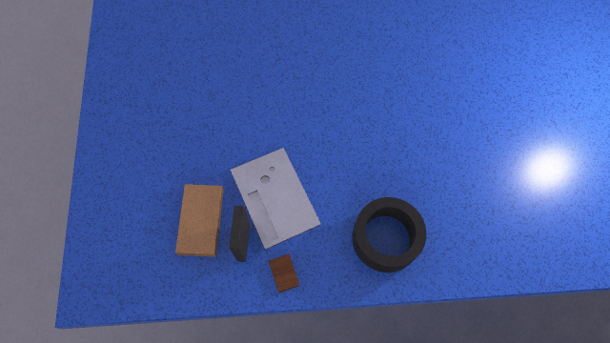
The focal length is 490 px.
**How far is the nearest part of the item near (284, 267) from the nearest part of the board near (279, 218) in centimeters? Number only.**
2

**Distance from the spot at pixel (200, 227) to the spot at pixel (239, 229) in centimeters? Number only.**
11

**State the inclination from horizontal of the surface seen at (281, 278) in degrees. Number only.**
0

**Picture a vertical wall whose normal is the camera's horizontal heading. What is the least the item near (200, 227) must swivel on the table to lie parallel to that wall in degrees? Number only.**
88

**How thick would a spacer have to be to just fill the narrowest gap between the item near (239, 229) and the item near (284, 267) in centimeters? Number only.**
4

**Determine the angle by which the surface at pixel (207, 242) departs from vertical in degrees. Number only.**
90

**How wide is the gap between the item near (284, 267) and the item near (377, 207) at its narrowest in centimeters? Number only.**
10

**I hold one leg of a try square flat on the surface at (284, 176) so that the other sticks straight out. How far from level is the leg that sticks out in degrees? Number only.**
90

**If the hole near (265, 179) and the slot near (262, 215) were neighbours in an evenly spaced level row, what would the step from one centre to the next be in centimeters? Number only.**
6

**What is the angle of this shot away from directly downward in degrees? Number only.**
22

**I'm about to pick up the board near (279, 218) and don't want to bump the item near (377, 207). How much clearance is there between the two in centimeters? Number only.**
5

